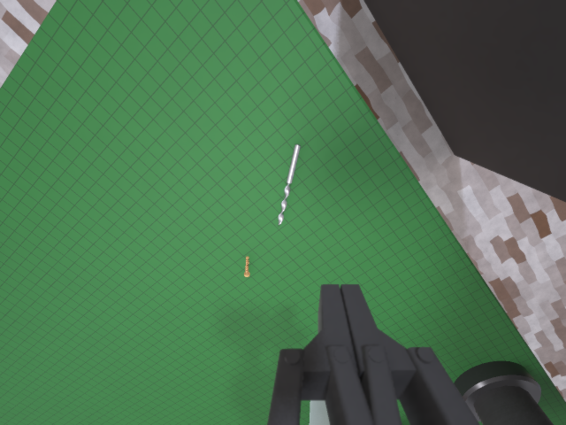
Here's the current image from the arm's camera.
Only counting the approach direction, the bolt at pixel (247, 272) is forward of the fingertip plane by four inches.
Only counting the approach direction, point (439, 332) is forward of the fingertip plane by four inches.
Only counting the approach direction, the drill bit at pixel (289, 180) is forward of the fingertip plane by five inches.
Only counting the approach direction, point (112, 5) is forward of the fingertip plane by six inches.
Only counting the approach direction, point (503, 351) is forward of the fingertip plane by three inches.
